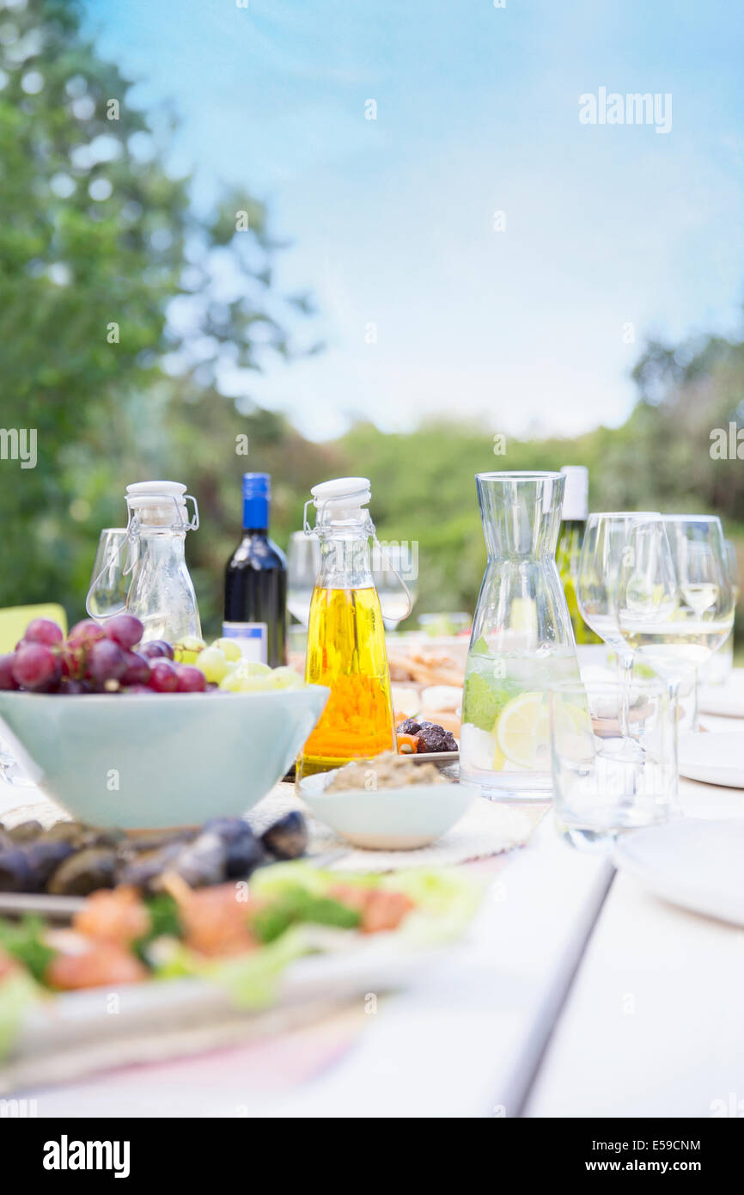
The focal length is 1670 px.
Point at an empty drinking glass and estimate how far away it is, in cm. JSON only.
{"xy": [606, 762], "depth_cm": 131.1}
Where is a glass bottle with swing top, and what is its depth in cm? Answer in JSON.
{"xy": [345, 633], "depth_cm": 140.1}
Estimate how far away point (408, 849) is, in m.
1.188
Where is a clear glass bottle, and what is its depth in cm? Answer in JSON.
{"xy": [515, 638], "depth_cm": 138.3}
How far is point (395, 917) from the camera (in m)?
0.973
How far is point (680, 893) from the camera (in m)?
1.088
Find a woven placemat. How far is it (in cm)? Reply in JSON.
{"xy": [447, 848], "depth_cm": 119.5}
